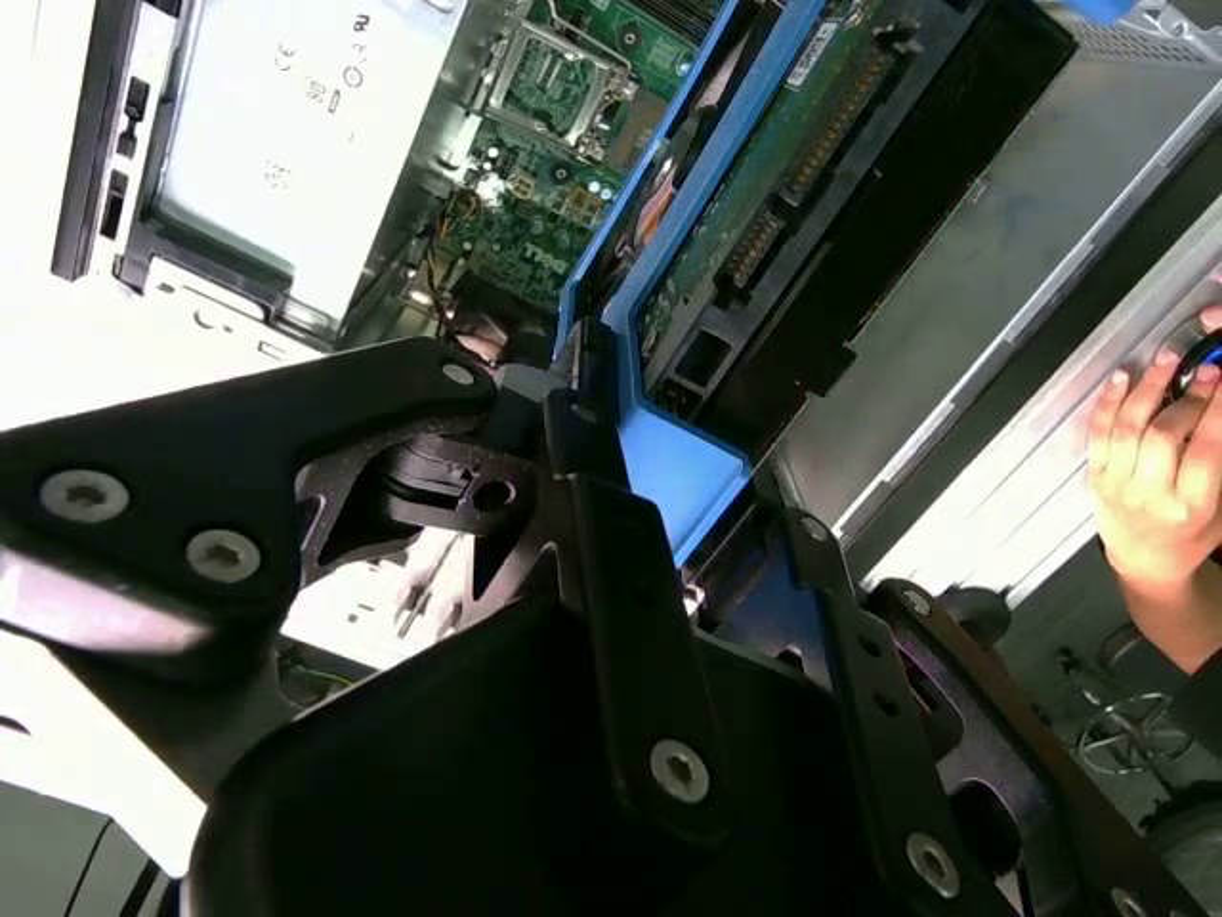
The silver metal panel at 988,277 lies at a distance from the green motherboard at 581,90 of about 22.0 centimeters.
